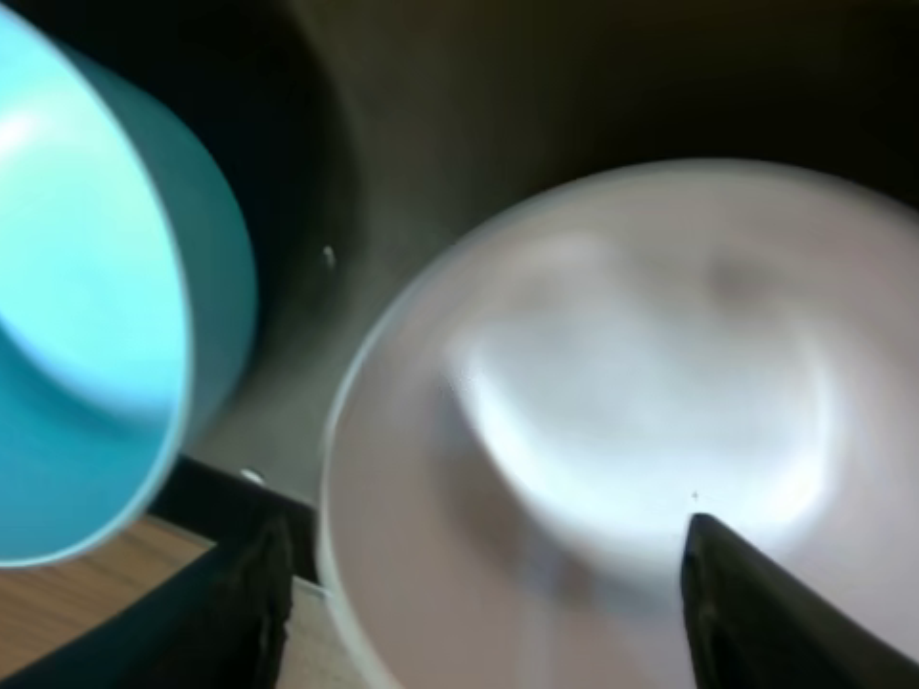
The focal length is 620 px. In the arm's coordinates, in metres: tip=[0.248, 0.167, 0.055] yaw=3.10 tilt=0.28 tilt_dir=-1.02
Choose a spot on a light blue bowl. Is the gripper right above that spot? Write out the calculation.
Light blue bowl: pixel (66, 268)
Spot straight below the gripper: (518, 434)
Offset right in the picture ≈ -0.125 m
Offset up in the picture ≈ 0.039 m
Picture right, in the arm's axes = (cos(yaw), sin(yaw)) = (cos(3.10), sin(3.10)) = (-0.999, 0.042)
Picture up, in the arm's axes = (-sin(yaw), cos(yaw)) = (-0.042, -0.999)
Move = offset right · picture right + offset up · picture up = -0.125 · (-0.999, 0.042) + 0.039 · (-0.042, -0.999) = (0.123, -0.044) m
Goal = tip + move = (0.248, 0.167) + (0.123, -0.044) = (0.371, 0.123) m
Distance to move = √(0.123² + (-0.044)²) = 0.131 m
Lined up (within 0.02 m)? 0.131 ≥ 0.02, so no
